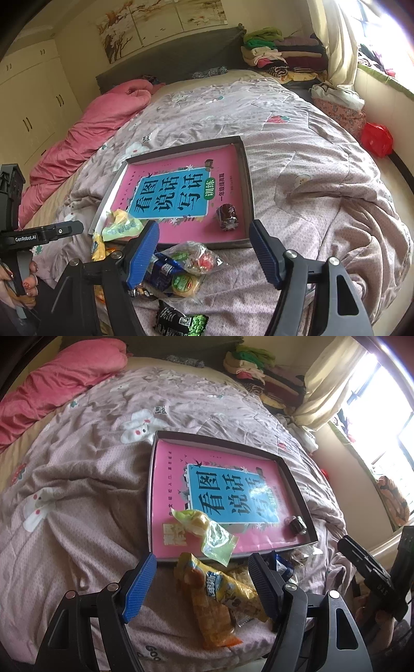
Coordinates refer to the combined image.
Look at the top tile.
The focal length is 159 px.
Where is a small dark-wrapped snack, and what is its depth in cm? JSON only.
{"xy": [227, 213], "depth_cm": 20.6}
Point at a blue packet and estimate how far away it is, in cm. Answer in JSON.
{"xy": [166, 271], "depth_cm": 16.8}
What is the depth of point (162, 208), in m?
0.278
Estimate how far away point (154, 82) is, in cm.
161.4
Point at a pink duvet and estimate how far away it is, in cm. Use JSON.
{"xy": [98, 121], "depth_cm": 64.5}
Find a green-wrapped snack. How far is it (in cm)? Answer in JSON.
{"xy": [121, 225], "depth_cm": 25.0}
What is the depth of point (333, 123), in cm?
32.2
